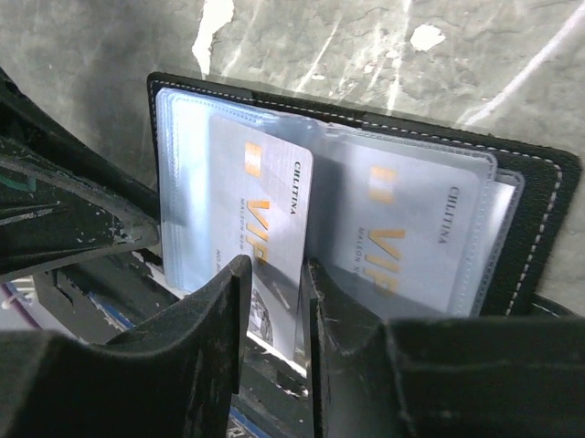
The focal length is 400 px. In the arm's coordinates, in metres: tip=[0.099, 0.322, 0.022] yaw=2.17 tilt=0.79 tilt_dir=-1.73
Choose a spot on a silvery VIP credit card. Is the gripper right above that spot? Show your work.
Silvery VIP credit card: at (260, 166)
Where the gripper would land: (276, 266)
Gap right in the picture ≈ -0.006 m
Gap up in the picture ≈ 0.038 m
Picture right, in the arm's axes = (cos(yaw), sin(yaw)) = (cos(2.17), sin(2.17)) = (-0.564, 0.826)
Picture up, in the arm's axes = (-sin(yaw), cos(yaw)) = (-0.826, -0.564)
Move = gap right × picture right + gap up × picture up = -0.006 × (-0.564, 0.826) + 0.038 × (-0.826, -0.564) = (-0.028, -0.026) m
Target = tip + move = (0.099, 0.322) + (-0.028, -0.026) = (0.071, 0.296) m
Distance to move = √((-0.028)² + (-0.026)²) = 0.038 m
Lined up (within 0.02 m)? 0.038 ≥ 0.02, so no
